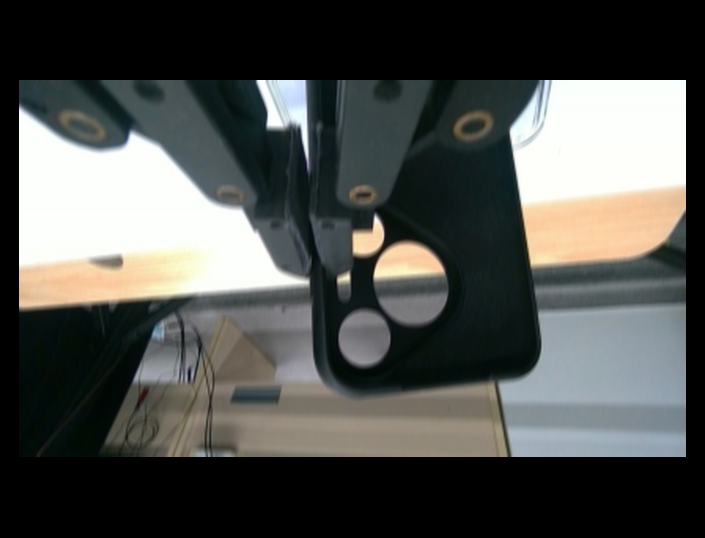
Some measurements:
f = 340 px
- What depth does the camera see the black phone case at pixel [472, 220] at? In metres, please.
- 0.151 m
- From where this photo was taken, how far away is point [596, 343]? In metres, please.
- 1.156 m
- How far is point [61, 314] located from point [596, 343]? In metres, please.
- 1.951 m
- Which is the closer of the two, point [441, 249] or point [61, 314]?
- Point [441, 249]
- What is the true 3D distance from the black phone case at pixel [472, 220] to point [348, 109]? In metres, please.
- 0.114 m
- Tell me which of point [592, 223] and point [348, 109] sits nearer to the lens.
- Point [348, 109]
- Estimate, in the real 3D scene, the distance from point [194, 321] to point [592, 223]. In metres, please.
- 1.785 m
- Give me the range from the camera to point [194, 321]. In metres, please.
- 1.724 m
